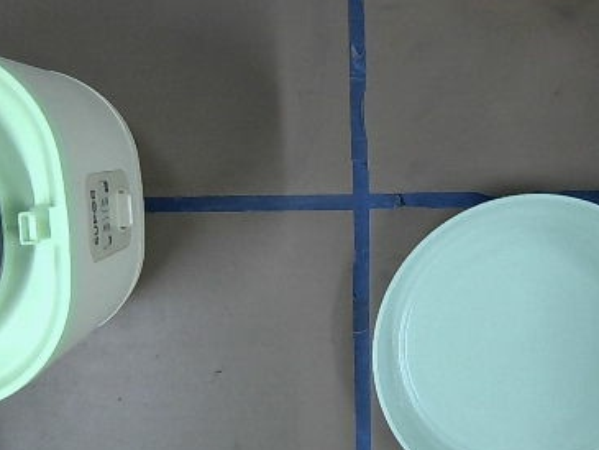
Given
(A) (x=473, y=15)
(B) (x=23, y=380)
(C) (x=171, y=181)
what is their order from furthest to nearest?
(C) (x=171, y=181) > (A) (x=473, y=15) > (B) (x=23, y=380)

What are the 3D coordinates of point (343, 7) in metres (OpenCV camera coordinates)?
(0.028, -0.136, 0.473)

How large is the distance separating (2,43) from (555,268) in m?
0.377

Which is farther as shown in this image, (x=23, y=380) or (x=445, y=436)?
(x=445, y=436)

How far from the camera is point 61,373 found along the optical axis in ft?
1.700

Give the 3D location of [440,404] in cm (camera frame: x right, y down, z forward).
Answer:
(9.1, 11.6, 48.6)

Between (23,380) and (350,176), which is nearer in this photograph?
(23,380)

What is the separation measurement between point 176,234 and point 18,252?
0.162 meters

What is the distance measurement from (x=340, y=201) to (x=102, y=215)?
0.158m

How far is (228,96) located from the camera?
19.15 inches

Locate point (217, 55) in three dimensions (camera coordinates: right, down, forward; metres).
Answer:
(-0.051, -0.107, 0.484)

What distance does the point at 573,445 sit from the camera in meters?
0.484

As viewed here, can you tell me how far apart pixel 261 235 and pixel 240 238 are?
0.014m

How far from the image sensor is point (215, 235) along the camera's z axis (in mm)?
498

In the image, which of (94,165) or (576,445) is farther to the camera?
(576,445)

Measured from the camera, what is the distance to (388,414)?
1.562ft

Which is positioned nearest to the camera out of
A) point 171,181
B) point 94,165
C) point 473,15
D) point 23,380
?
point 23,380

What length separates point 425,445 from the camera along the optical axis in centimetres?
48.3

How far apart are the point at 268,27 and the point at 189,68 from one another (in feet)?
0.184

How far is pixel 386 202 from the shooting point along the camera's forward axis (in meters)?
0.485

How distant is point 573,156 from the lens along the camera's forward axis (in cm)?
47.0

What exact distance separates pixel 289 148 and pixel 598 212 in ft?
0.647

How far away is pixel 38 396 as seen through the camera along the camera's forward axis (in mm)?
521
